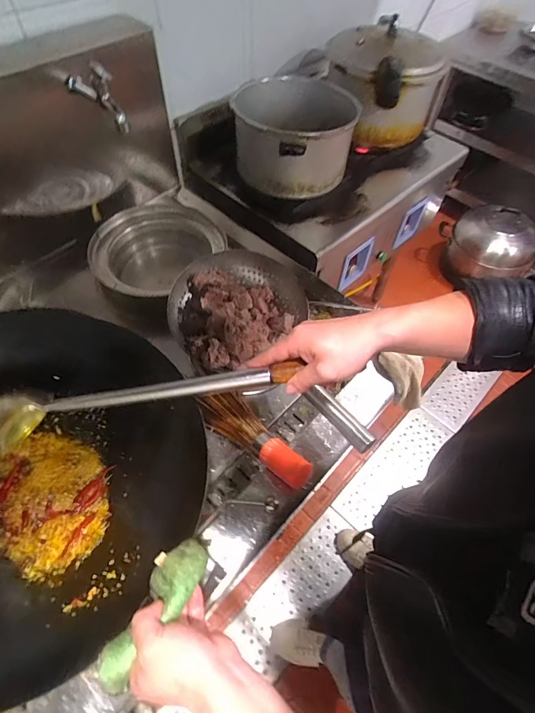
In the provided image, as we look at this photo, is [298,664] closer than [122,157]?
No

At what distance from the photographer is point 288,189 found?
3.474ft

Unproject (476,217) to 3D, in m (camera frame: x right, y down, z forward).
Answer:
(1.163, -0.772, 2.167)

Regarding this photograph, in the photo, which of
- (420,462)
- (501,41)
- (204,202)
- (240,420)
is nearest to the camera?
(240,420)

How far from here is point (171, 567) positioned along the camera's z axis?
401 mm

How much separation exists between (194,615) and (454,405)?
1.64m

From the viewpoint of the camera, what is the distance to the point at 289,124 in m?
1.22

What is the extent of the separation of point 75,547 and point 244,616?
3.089 ft

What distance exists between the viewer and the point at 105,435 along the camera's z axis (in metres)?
0.61

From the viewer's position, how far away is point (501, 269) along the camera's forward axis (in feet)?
6.66

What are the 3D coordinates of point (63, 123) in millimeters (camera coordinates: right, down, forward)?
(-417, -477, 810)

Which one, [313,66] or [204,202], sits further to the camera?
[313,66]

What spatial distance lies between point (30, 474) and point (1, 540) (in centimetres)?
8.7

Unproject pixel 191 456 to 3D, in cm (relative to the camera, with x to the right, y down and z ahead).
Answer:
(-10.1, 13.5, 52.6)

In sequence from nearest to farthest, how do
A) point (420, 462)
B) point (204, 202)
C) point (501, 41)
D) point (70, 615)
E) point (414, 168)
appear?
point (70, 615) < point (204, 202) < point (414, 168) < point (420, 462) < point (501, 41)

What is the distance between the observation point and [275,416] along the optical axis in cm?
77.6

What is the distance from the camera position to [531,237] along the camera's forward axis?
2.14m

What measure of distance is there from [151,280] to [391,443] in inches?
46.34

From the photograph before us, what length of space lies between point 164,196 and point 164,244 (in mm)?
185

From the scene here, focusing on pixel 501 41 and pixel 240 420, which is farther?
pixel 501 41

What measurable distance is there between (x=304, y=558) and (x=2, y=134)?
4.701ft

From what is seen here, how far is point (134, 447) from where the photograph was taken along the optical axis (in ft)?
1.95

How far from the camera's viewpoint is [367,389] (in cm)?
77.5
